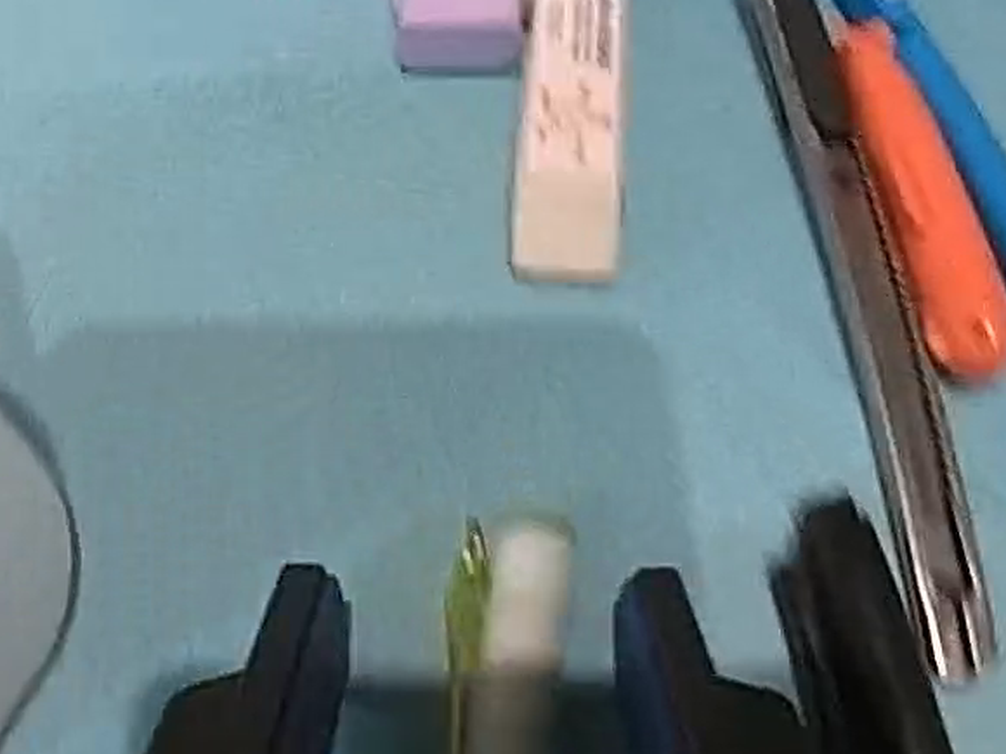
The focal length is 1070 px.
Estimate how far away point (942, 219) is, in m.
0.14
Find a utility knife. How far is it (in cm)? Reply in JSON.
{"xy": [864, 278], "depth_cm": 14.7}
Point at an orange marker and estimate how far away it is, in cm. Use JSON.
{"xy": [918, 207], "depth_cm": 14.6}
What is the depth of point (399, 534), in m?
0.13
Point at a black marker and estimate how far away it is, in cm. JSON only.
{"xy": [849, 604], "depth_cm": 12.0}
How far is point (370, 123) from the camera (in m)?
0.17
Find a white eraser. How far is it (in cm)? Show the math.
Pixel: (569, 137)
Edge pixels: (519, 126), (625, 131)
Size in the image = √((625 - 519)² + (131 - 126)²) = 106 px
True size ≈ 1.6 cm
Depth = focal length · true size / size in the image = 1070 · 1.6 / 106 = 16.2 cm
